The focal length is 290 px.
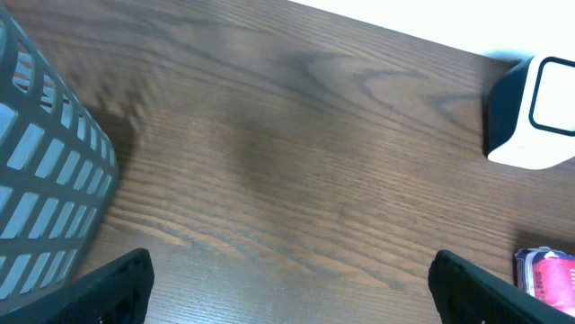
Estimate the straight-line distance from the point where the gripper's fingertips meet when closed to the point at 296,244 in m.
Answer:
0.237

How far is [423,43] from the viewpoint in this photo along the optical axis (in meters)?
0.434

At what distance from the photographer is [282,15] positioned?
40.8cm

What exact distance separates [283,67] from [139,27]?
190 mm

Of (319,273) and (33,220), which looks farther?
(319,273)

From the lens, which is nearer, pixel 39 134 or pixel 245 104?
pixel 39 134

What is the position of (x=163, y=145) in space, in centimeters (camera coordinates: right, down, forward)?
(-14.6, -2.0, 33.3)

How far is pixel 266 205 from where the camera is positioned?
332mm

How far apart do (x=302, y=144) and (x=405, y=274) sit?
0.194 m

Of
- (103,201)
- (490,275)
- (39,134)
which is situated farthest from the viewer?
(103,201)

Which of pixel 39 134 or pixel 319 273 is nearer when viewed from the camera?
pixel 39 134

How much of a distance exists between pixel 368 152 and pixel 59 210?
319mm

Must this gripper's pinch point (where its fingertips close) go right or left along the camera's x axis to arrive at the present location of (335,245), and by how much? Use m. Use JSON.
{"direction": "right", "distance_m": 0.052}

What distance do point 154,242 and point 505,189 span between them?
442 millimetres

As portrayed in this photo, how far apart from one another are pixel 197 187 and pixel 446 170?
314 millimetres

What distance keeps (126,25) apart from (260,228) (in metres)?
0.306

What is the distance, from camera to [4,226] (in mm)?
174

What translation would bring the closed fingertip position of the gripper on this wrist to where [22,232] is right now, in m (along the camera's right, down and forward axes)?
(-0.177, 0.012, 0.096)

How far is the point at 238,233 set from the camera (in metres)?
0.319

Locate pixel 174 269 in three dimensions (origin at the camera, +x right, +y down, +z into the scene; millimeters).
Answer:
(-120, 110, 300)

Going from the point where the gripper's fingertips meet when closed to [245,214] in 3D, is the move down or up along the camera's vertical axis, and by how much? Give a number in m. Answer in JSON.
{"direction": "down", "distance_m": 0.024}

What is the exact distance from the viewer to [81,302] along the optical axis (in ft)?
0.218

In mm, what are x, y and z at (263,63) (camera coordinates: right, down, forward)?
(-36, -131, 382)

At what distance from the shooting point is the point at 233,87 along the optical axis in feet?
1.201

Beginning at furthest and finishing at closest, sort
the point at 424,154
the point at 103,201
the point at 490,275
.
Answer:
the point at 424,154 → the point at 103,201 → the point at 490,275

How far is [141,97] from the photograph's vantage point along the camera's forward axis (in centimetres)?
34.4

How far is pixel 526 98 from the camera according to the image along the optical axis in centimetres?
33.8
